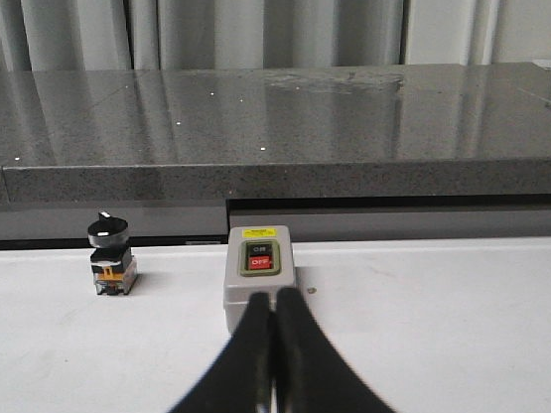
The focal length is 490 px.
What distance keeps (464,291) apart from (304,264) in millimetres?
151

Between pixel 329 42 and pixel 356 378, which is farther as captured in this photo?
pixel 329 42

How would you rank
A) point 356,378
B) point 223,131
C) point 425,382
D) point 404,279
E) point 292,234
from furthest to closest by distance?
point 223,131 → point 292,234 → point 404,279 → point 425,382 → point 356,378

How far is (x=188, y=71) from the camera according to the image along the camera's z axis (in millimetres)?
1019

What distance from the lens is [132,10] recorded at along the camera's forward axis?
3.300 ft

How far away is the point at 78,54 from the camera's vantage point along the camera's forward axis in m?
1.064

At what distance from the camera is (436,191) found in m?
0.504

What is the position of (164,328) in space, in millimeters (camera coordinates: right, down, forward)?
(-93, 101, 412)

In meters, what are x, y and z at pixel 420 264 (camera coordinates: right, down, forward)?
(0.145, 0.058, 0.493)

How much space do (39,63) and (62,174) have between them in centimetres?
68.3

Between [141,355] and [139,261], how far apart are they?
14.3cm

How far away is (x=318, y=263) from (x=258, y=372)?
422mm

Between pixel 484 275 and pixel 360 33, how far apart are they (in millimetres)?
738

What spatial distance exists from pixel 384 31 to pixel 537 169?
65.0 centimetres

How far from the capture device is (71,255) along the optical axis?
0.522 m

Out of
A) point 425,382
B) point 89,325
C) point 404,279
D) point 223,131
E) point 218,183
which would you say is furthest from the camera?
point 223,131

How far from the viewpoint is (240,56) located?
42.44 inches

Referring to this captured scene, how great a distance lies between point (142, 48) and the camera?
40.56 inches

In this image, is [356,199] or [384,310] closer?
[384,310]

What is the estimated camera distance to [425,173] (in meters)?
0.495

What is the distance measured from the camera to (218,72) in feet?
3.282

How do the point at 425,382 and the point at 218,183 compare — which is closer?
the point at 425,382

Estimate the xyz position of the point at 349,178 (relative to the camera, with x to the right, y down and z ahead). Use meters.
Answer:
(0.076, -0.029, 0.498)
